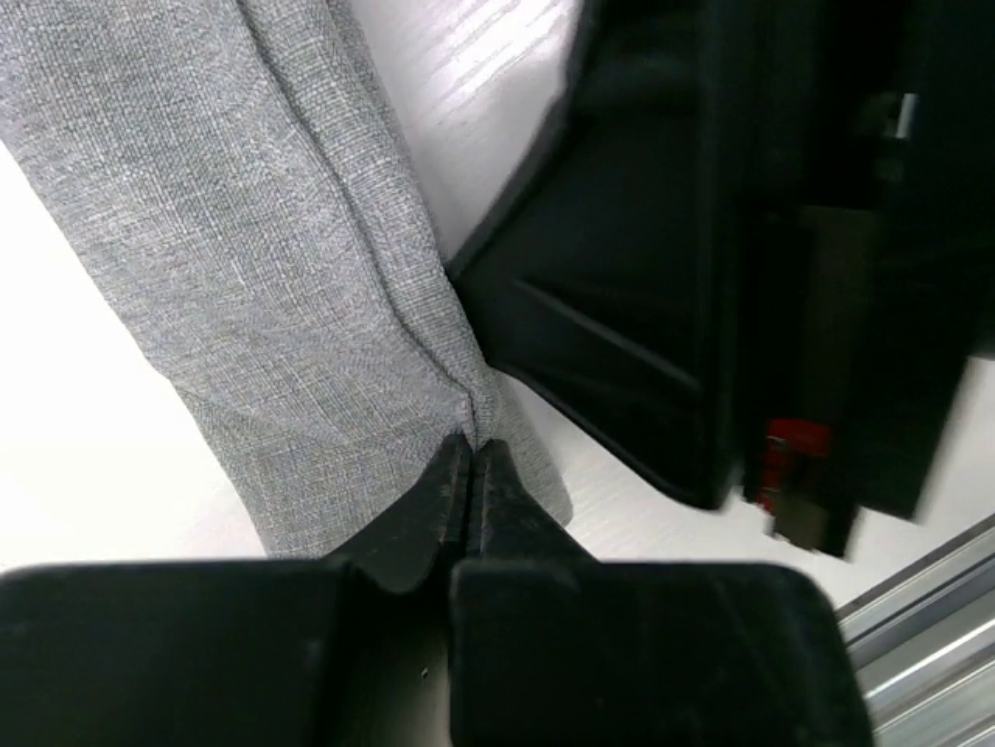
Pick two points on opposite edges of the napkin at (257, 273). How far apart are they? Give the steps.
Physical size ≈ 7.5 cm
Edge pixels: (131, 331), (420, 200)
Size in pixels = sqrt((420 - 131)^2 + (331 - 200)^2) = 317 px
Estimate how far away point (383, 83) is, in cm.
14.7
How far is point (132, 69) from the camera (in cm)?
12.2
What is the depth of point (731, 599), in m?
0.032
